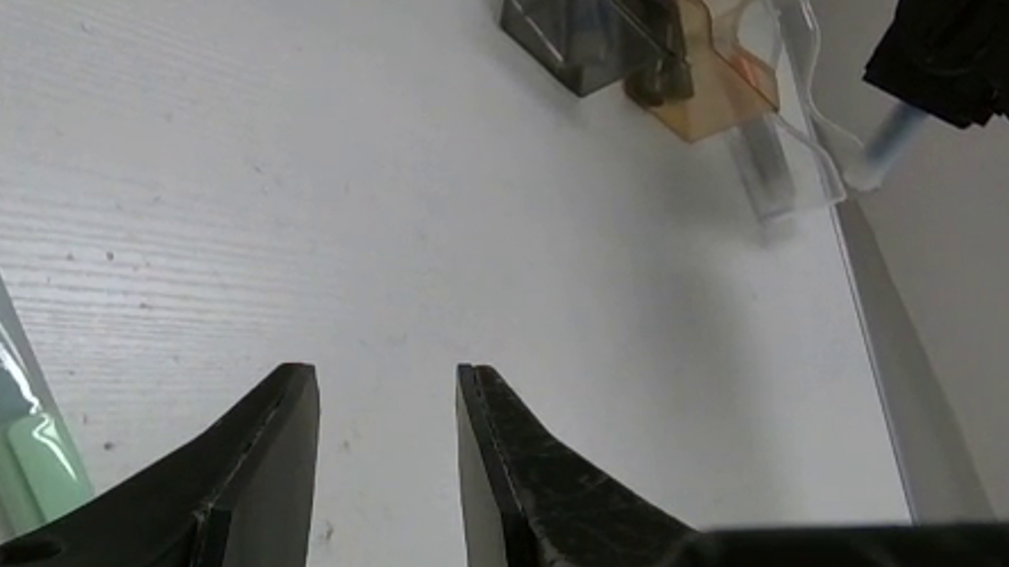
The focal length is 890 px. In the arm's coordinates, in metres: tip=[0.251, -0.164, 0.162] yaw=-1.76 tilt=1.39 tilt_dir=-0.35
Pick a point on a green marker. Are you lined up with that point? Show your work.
Green marker: at (37, 472)
Spot straight below the gripper: (42, 514)
Offset right in the image ≈ -0.006 m
Offset up in the image ≈ 0.010 m
Image right, in the arm's axes = (cos(yaw), sin(yaw)) = (cos(-1.76), sin(-1.76)) = (-0.188, -0.982)
Image up, in the arm's axes = (-sin(yaw), cos(yaw)) = (0.982, -0.188)
Move = offset right * image right + offset up * image up = -0.006 * (-0.188, -0.982) + 0.010 * (0.982, -0.188) = (0.011, 0.004) m
Goal = tip + move = (0.251, -0.164) + (0.011, 0.004) = (0.262, -0.160) m
Length of the move = sqrt(0.011^2 + 0.004^2) = 0.012 m
Lined up (within 0.02 m)? 0.012 < 0.02, so yes
